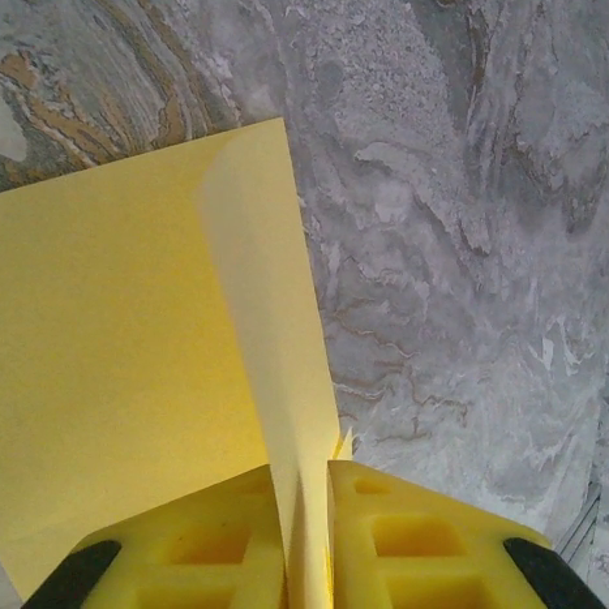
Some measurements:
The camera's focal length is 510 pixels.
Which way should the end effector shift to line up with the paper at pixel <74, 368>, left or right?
Left.
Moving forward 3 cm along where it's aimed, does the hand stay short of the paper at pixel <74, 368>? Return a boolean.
False
